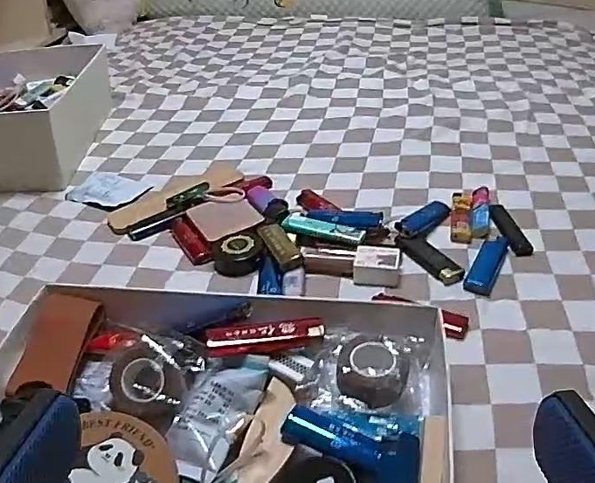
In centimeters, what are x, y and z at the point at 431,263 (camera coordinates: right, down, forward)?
(12.0, 2.0, 47.7)

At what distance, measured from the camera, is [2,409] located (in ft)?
1.129

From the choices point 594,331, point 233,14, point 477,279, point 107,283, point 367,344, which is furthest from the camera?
point 233,14

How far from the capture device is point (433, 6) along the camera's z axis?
1.171 m

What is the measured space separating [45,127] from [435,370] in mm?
528

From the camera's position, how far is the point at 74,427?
0.339 feet

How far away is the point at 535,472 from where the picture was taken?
29.6cm

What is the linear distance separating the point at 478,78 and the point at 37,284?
75.8 centimetres

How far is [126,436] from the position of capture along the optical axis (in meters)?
0.302

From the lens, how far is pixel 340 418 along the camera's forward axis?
319 millimetres

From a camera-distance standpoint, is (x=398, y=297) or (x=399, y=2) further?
(x=399, y=2)

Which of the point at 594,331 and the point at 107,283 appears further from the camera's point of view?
the point at 107,283

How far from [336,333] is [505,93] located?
619 mm

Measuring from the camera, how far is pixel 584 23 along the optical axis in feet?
3.651

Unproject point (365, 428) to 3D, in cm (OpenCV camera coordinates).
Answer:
(4.1, 11.4, 31.4)

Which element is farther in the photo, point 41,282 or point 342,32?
point 342,32

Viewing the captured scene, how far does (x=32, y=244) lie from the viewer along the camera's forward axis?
549 mm

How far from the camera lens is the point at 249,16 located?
125.5 cm

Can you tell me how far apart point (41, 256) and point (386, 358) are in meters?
0.391

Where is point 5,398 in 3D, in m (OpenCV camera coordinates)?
(-0.219, 0.118, 0.351)

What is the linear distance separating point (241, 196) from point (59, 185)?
0.842ft

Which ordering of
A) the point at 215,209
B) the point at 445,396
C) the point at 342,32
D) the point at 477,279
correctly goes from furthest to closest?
the point at 342,32
the point at 215,209
the point at 477,279
the point at 445,396

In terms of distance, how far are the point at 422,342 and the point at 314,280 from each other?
0.143 m
